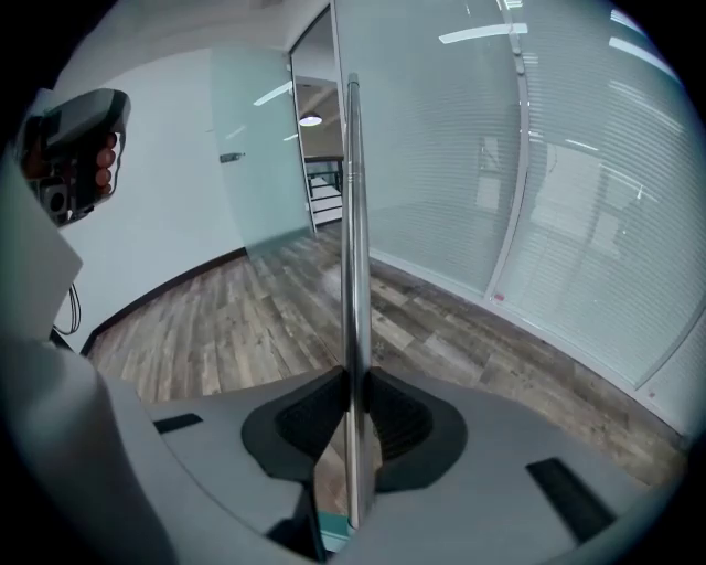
Q: In this picture, how far from the camera is the spot at pixel (439, 217)? In m, please.
A: ~0.76 metres.
Q: How far off is the spot at pixel (381, 273) from whoever took this picture? In m, please.
A: ~1.07 metres.
Q: Looking at this photo, what's the depth of the spot at pixel (239, 221)? In m, please.
A: ~1.35 metres.
Q: is the camera less than 3 metres away from the spot at pixel (287, 217)
(yes/no)
A: Yes.
Q: From where this photo was taken, how far away is the spot at pixel (475, 364)? In m, please.
A: ~0.51 metres.
Q: Tell me the distance between the camera and the spot at pixel (265, 215). In m, please.
A: ~1.49 metres.
Q: At what distance from the camera does the spot at pixel (226, 265) appear? In m, please.
A: ~1.40 metres.
